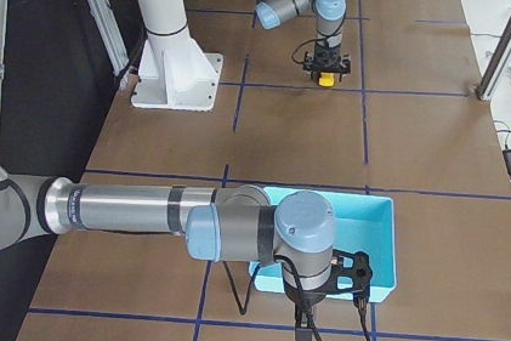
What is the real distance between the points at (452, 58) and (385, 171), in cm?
58.4
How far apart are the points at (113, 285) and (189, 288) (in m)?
0.184
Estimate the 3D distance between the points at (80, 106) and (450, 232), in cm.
117.5
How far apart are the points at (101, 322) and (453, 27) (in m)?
1.527
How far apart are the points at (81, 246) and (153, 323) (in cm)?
28.8
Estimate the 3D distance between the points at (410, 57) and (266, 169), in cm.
70.6
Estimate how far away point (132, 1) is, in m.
1.219
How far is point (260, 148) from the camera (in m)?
1.322
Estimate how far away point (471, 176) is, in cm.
126.7
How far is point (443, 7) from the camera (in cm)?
174.1
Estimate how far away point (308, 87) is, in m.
1.472
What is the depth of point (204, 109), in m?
1.410
